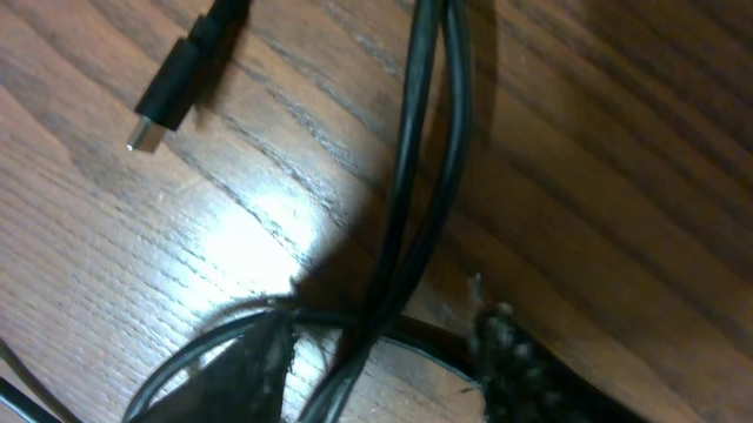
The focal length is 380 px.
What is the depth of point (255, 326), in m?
0.084
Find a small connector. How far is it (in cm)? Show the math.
Position in the image: (192, 68)
Endpoints: (166, 59), (209, 87)
Size in pixels = sqrt((209 - 166)^2 + (87 - 59)^2) = 51 px
Physical size ≈ 1.1 cm
Distance from the camera = focal length * physical size / size in pixels = 380 * 1.1 / 51 = 8.2 cm
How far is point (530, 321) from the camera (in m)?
0.094
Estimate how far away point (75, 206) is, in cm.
10.2
